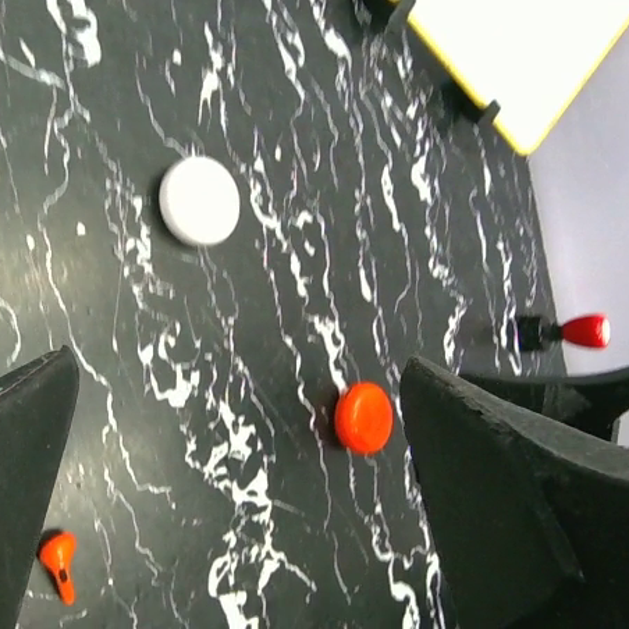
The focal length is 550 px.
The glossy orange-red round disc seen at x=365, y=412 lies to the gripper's right.
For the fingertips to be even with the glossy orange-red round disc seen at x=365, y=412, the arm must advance 101 millimeters.
